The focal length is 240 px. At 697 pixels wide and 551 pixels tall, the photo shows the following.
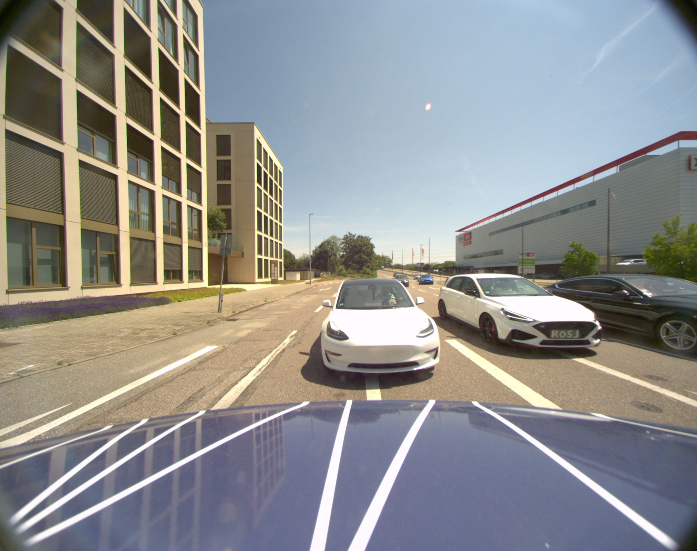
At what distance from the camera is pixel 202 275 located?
22.7 meters

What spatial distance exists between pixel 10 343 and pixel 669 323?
1474 cm

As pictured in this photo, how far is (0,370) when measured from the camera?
467 centimetres

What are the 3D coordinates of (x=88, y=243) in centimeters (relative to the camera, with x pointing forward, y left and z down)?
(1345, 1435, -191)

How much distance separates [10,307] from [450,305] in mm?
16966

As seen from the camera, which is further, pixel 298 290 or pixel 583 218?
pixel 583 218

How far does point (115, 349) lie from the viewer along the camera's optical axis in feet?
20.1

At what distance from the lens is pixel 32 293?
10.6 meters

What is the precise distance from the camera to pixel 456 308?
6.57 m

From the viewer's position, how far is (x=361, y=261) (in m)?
76.0

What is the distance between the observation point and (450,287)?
746 cm

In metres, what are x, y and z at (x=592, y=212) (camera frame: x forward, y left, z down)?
(69.16, -68.52, -18.54)

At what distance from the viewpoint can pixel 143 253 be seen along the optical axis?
1643 centimetres

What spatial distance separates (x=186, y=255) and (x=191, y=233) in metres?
3.88

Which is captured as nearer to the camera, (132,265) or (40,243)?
(40,243)

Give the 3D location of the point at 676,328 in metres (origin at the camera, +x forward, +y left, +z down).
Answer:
(4.31, -5.75, 0.88)

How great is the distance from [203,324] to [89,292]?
916 cm

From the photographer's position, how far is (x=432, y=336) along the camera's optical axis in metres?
3.71

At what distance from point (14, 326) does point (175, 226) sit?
18.6m

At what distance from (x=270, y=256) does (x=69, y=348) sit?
35790mm

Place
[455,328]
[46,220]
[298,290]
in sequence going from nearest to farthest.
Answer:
[455,328]
[46,220]
[298,290]

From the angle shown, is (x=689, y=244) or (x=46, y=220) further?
(x=689, y=244)

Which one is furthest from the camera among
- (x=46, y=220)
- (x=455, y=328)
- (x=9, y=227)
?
(x=46, y=220)
